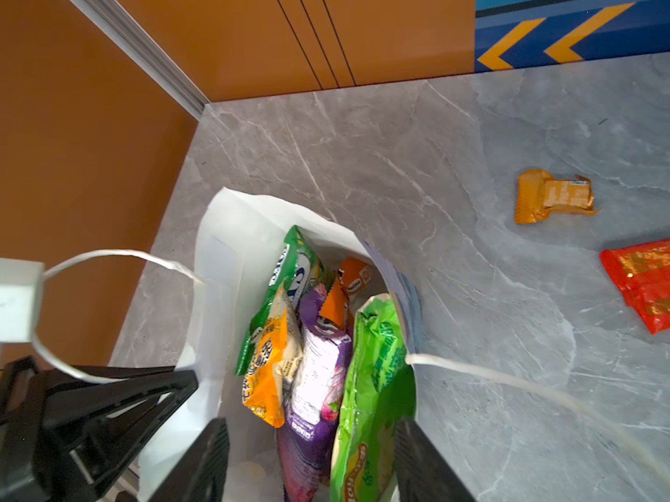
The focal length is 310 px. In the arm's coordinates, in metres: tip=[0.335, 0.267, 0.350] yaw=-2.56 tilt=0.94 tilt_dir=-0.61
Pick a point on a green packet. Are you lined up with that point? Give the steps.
Green packet: pixel (381, 390)
Spot straight below the gripper: (433, 398)
Error right in the picture ≈ -0.011 m
Error up in the picture ≈ 0.011 m
Picture right, in the arm's axes = (cos(yaw), sin(yaw)) = (cos(-2.56), sin(-2.56)) = (-0.836, -0.549)
Picture up, in the arm's axes = (-sin(yaw), cos(yaw)) = (0.549, -0.836)
Move = error right × picture right + error up × picture up = -0.011 × (-0.836, -0.549) + 0.011 × (0.549, -0.836) = (0.015, -0.003) m
Goal = tip + move = (0.335, 0.267) + (0.015, -0.003) = (0.350, 0.264) m
Length of the move = √(0.015² + (-0.003)²) = 0.015 m
Lined up (within 0.02 m)? 0.015 < 0.02, so yes
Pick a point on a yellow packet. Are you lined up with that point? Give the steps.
Yellow packet: pixel (269, 376)
Spot straight below the gripper: (433, 398)
Error right in the picture ≈ -0.086 m
Error up in the picture ≈ 0.019 m
Picture right, in the arm's axes = (cos(yaw), sin(yaw)) = (cos(-2.56), sin(-2.56)) = (-0.836, -0.549)
Picture up, in the arm's axes = (-sin(yaw), cos(yaw)) = (0.549, -0.836)
Move = error right × picture right + error up × picture up = -0.086 × (-0.836, -0.549) + 0.019 × (0.549, -0.836) = (0.082, 0.031) m
Goal = tip + move = (0.335, 0.267) + (0.082, 0.031) = (0.417, 0.298) m
Length of the move = √(0.082² + 0.031²) = 0.088 m
Lined up (within 0.02 m)? 0.088 ≥ 0.02, so no
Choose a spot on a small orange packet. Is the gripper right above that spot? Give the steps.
Small orange packet: pixel (545, 196)
Spot straight below the gripper: (433, 398)
Error right in the picture ≈ 0.158 m
Error up in the picture ≈ 0.207 m
Picture right, in the arm's axes = (cos(yaw), sin(yaw)) = (cos(-2.56), sin(-2.56)) = (-0.836, -0.549)
Picture up, in the arm's axes = (-sin(yaw), cos(yaw)) = (0.549, -0.836)
Move = error right × picture right + error up × picture up = 0.158 × (-0.836, -0.549) + 0.207 × (0.549, -0.836) = (-0.018, -0.260) m
Goal = tip + move = (0.335, 0.267) + (-0.018, -0.260) = (0.317, 0.007) m
Length of the move = √((-0.018)² + (-0.260)²) = 0.261 m
Lined up (within 0.02 m)? 0.261 ≥ 0.02, so no
